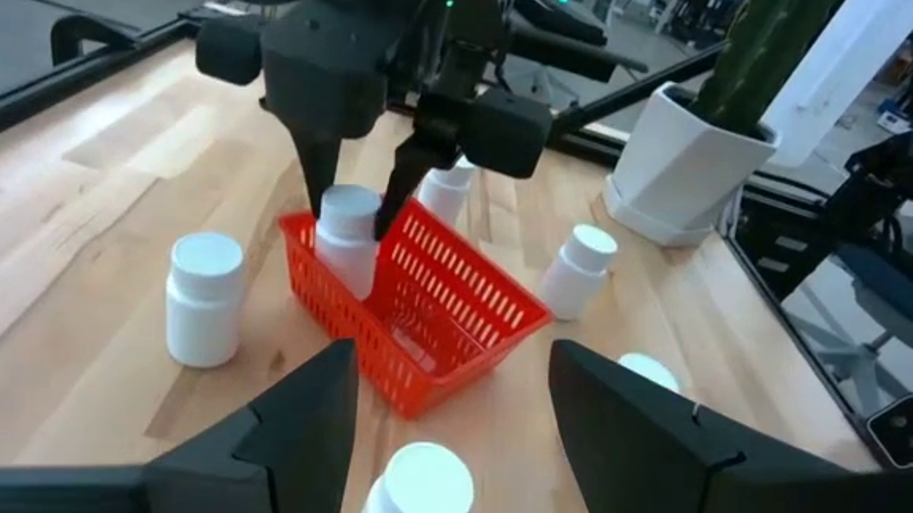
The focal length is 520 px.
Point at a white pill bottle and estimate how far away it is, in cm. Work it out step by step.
Position in the image: (345, 237)
Opposite edges: (316, 237), (376, 243)
Apparent size = sqrt((376 - 316)^2 + (243 - 237)^2) = 60 px
Physical size: about 3.6 cm
Distance = focal length * physical size / apparent size = 520 * 3.6 / 60 = 31.2 cm
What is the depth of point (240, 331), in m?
0.320
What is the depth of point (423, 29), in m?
0.230
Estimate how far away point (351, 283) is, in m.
0.325
